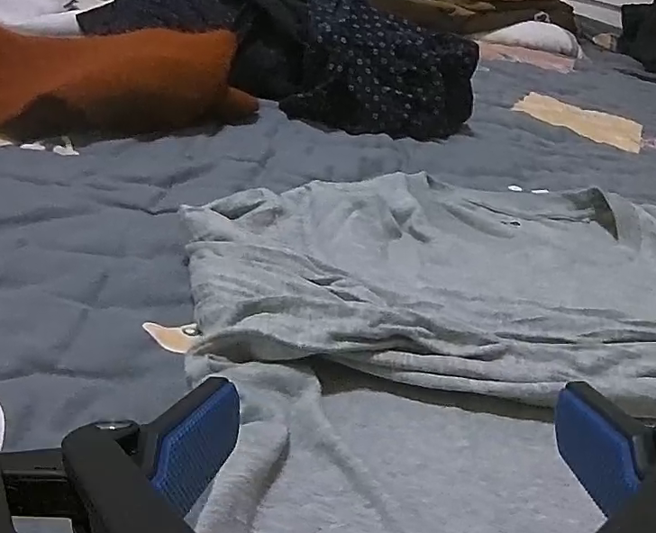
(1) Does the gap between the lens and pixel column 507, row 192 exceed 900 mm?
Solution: no
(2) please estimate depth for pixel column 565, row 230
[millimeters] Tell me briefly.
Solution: From where the picture was taken, pixel column 565, row 230 is about 510 mm away.
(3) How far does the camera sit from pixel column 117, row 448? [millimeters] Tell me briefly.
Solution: Pixel column 117, row 448 sits 96 mm from the camera.
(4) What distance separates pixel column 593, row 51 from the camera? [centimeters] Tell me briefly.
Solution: Measured from the camera, pixel column 593, row 51 is 158 cm away.
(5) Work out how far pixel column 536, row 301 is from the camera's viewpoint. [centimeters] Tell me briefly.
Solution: Pixel column 536, row 301 is at a depth of 39 cm.
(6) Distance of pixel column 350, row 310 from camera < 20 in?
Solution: yes
